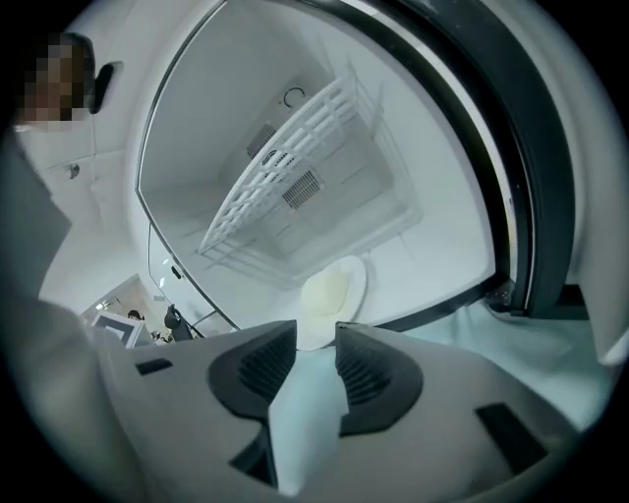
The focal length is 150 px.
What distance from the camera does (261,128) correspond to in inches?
10.19

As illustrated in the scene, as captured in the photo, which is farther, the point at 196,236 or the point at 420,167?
the point at 196,236

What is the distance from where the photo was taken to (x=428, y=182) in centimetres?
12.6

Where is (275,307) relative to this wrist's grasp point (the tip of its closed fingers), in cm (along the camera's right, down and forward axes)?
(-8.3, 7.6, 21.2)

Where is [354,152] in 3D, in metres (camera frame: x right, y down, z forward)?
(0.072, -0.181, 0.242)

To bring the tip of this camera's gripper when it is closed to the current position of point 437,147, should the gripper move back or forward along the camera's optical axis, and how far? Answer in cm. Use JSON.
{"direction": "back", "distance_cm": 3.2}

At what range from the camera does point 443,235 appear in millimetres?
149

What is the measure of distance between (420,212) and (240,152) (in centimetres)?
40.2

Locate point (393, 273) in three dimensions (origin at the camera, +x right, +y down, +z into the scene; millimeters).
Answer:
(100, 30, 176)

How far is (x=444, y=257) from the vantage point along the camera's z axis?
133 mm

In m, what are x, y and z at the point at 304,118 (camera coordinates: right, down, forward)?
(-0.011, -0.126, 0.114)

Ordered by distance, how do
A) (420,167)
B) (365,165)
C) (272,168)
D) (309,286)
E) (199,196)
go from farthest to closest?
1. (199,196)
2. (365,165)
3. (309,286)
4. (272,168)
5. (420,167)

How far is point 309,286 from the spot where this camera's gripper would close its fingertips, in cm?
10.4

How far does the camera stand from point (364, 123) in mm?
167

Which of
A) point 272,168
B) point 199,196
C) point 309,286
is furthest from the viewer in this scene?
point 199,196

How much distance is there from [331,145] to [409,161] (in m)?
0.165

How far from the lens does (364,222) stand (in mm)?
295

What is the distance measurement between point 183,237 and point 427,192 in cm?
39.5

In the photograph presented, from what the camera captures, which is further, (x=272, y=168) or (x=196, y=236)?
(x=196, y=236)

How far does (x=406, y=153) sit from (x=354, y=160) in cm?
14.0

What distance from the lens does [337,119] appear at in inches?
5.85

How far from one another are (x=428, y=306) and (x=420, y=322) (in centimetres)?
3.6

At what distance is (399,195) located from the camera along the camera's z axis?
0.818ft

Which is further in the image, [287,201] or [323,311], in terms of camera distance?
[287,201]

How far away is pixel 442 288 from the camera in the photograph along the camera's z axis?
0.373 feet

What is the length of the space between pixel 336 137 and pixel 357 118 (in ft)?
0.233

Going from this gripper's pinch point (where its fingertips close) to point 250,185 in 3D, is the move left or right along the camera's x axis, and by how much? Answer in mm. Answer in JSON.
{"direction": "left", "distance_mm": 77}
